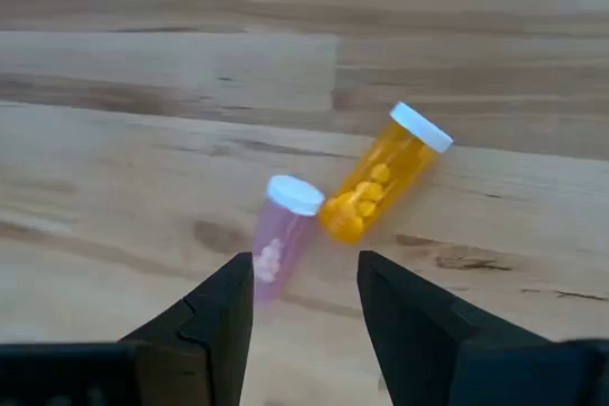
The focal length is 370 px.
1. If a cursor that belongs on the pink bottle at (x=281, y=230) sat on the orange bottle at (x=382, y=175) instead, which way would it be off, left or right?
A: left
B: right
B
2. If I put my fingers on the left side of the orange bottle at (x=382, y=175), from the camera's view, are they between the orange bottle at (x=382, y=175) and the pink bottle at (x=281, y=230)?
A: yes
B: no
A
